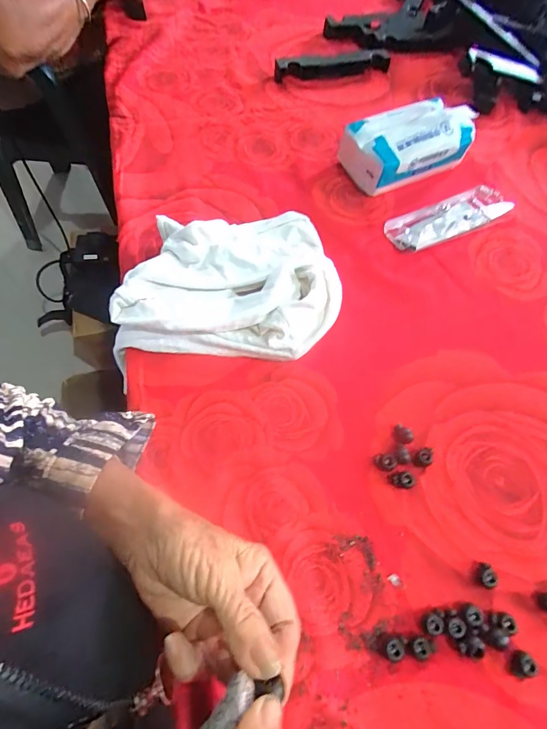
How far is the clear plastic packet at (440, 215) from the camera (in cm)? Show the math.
Opposite edges: (389, 241), (503, 198)
Real size ≈ 15.6 cm
Apparent size = sqrt((503 - 389)^2 + (241 - 198)^2) = 122 px
Focal length ≈ 360 px
Depth = focal length * real size / apparent size = 360 * 15.6 / 122 = 46.0 cm
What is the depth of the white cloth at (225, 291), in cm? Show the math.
Opposite edges: (109, 302), (342, 301)
Real size ≈ 24.6 cm
Apparent size = sqrt((342 - 109)^2 + (302 - 301)^2) = 233 px
Depth = focal length * real size / apparent size = 360 * 24.6 / 233 = 38.0 cm
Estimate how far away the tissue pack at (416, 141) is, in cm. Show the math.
Opposite edges: (339, 163), (477, 114)
Real size ≈ 19.7 cm
Apparent size = sqrt((477 - 339)^2 + (163 - 114)^2) = 146 px
Depth = focal length * real size / apparent size = 360 * 19.7 / 146 = 48.6 cm
